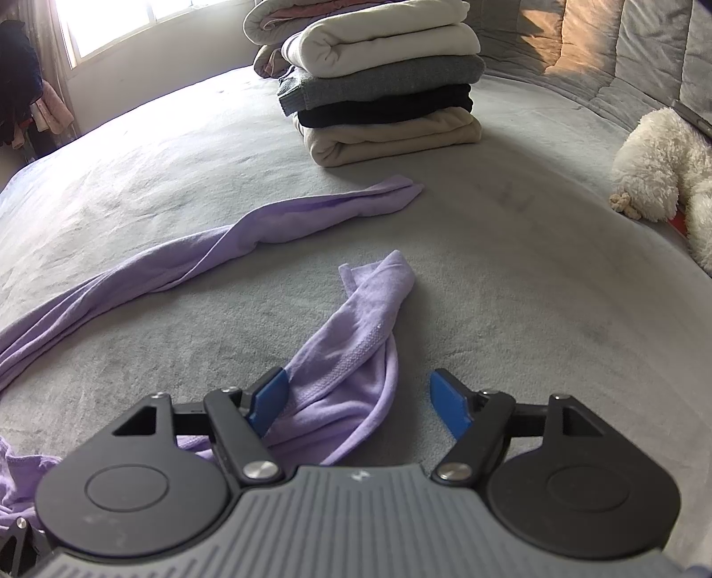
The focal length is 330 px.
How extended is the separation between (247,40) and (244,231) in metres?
2.41

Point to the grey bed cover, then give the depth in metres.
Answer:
(511, 289), 0.193 metres

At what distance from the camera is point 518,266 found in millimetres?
205

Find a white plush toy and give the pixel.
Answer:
(658, 169)

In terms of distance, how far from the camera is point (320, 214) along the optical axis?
0.24 meters

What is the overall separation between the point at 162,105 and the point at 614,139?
124.8cm

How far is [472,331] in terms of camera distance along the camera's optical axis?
6.97 inches

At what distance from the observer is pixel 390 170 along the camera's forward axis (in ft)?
1.01

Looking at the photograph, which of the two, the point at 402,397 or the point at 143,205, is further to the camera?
the point at 143,205

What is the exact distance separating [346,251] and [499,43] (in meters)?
0.74

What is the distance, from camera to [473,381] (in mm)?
157

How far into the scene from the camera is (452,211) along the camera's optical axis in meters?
0.25

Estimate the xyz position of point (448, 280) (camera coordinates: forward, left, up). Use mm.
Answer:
(204, -57, 10)

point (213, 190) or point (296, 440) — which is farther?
point (213, 190)

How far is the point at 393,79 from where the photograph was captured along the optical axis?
0.27 metres

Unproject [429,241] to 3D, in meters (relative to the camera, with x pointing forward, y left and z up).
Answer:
(0.230, -0.051, 0.039)

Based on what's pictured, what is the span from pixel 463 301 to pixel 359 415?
9.4 centimetres

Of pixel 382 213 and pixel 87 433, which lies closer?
pixel 87 433

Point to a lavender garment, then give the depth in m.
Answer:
(356, 329), 0.170 m

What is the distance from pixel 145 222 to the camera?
0.30m
